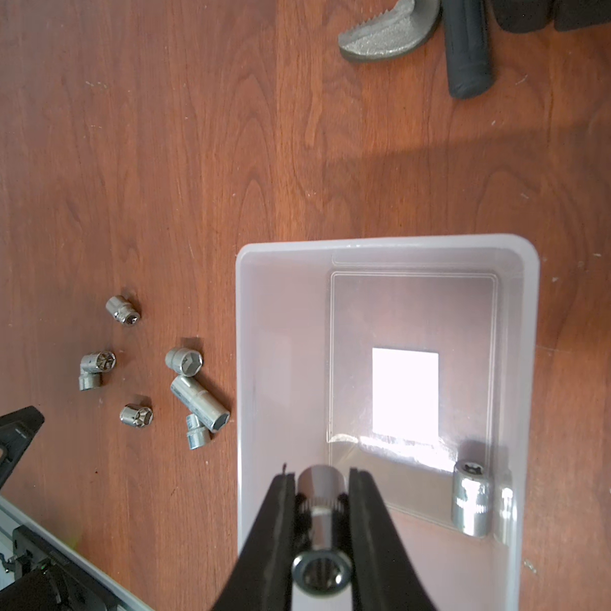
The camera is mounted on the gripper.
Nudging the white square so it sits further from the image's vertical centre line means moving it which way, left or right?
Right.

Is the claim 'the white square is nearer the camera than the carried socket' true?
No.

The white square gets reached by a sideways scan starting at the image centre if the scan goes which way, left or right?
Right.

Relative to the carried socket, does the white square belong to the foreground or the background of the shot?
The background.

